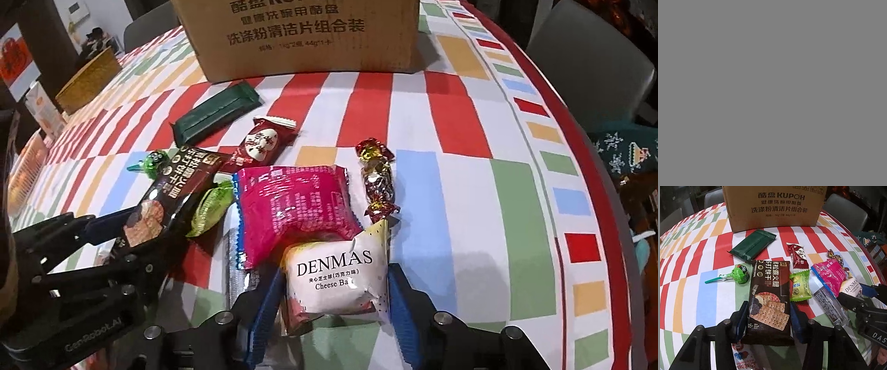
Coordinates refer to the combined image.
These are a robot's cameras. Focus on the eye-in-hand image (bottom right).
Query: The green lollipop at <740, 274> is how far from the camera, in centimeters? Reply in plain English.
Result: The range from the camera to the green lollipop at <740, 274> is 12.2 cm.
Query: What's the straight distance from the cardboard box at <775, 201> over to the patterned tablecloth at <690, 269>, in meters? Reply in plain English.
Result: Taking depth into account, the cardboard box at <775, 201> and the patterned tablecloth at <690, 269> are 0.224 m apart.
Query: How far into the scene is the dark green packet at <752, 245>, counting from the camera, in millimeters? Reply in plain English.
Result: The range from the camera to the dark green packet at <752, 245> is 167 mm.
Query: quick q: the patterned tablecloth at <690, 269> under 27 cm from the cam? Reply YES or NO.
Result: YES
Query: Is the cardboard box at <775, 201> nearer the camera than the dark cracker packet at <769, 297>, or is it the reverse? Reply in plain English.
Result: Of the cardboard box at <775, 201> and the dark cracker packet at <769, 297>, the one in front from the camera's view is the dark cracker packet.
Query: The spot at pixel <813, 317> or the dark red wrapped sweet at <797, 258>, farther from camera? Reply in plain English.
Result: Given the spot at pixel <813, 317> and the dark red wrapped sweet at <797, 258>, the farther one from the lens is the dark red wrapped sweet at <797, 258>.
